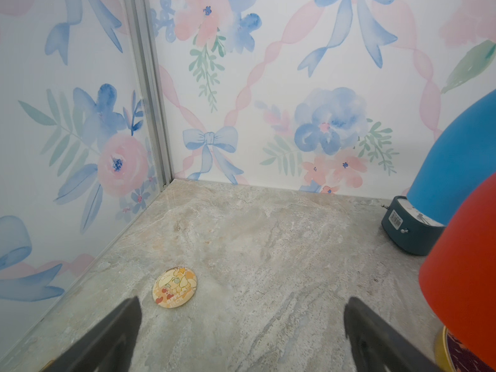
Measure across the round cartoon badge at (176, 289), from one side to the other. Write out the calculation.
Actual size ≈ 5.4 cm
Edges: (163, 272), (186, 302)
Size in the image = √((186 - 163)² + (302 - 272)²) = 38 px
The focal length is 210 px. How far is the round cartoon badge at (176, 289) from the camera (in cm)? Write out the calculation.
Depth = focal length × actual size / size in the image = 210 × 5.4 / 38 = 29.8 cm
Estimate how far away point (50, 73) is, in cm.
28.6
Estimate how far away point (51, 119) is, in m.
0.292
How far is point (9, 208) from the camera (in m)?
0.254
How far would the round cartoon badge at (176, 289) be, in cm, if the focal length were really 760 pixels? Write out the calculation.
Depth = focal length × actual size / size in the image = 760 × 5.4 / 38 = 108.0 cm
